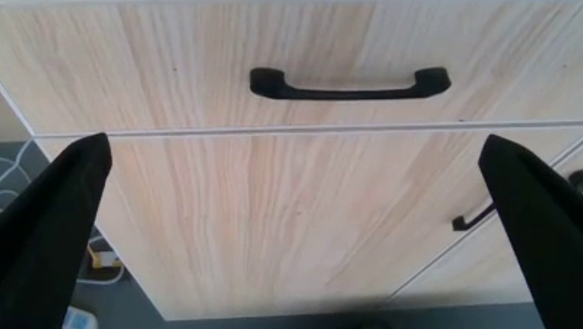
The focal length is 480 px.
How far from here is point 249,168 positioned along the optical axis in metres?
0.405

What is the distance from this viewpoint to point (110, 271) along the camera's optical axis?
98.3cm

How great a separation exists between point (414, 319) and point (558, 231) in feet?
3.244

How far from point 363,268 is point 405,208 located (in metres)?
0.216

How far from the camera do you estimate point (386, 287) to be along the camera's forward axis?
81.7cm

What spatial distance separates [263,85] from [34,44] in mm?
130

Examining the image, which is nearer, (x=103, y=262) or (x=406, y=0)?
(x=406, y=0)

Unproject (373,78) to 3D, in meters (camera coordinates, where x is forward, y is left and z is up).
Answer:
(0.313, -0.052, 0.055)

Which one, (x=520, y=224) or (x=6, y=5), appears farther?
(x=6, y=5)

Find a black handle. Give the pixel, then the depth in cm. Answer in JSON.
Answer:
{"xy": [351, 94], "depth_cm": 29.9}

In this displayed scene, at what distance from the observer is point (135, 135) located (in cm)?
34.4

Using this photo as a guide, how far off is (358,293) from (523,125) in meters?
0.517

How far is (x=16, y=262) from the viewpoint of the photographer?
0.083m

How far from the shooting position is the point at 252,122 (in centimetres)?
34.5

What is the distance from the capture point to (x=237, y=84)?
12.03 inches

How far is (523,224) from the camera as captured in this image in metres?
0.114

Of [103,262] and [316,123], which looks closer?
[316,123]

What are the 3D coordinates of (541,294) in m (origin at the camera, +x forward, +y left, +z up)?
(0.107, -0.054, -0.028)
